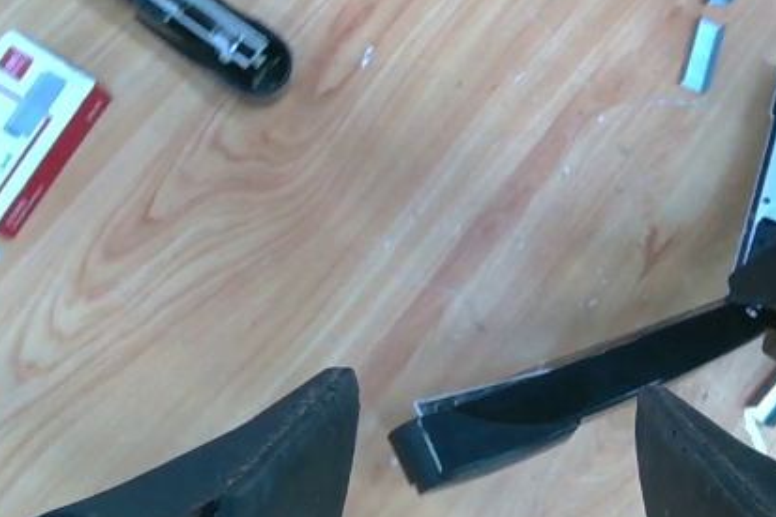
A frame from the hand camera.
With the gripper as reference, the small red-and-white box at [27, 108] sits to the left.
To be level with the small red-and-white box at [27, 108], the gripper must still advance 14.4 cm.
